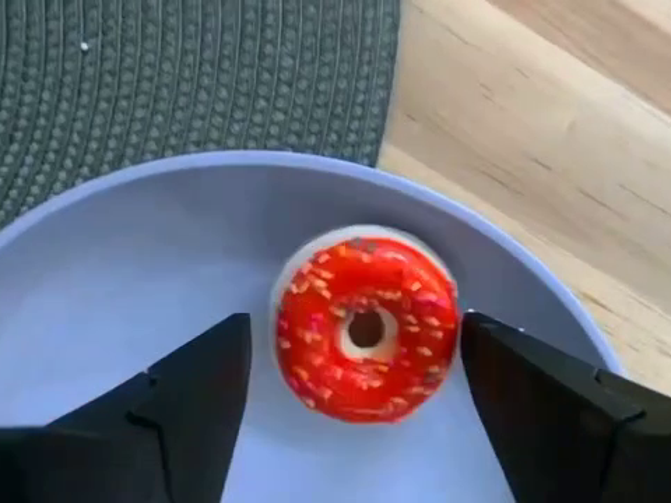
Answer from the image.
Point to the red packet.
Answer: I don't see a red packet.
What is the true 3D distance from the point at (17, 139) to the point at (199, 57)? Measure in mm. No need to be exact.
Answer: It comes to 58 millimetres.
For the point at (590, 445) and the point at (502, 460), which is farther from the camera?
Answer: It would be the point at (502, 460).
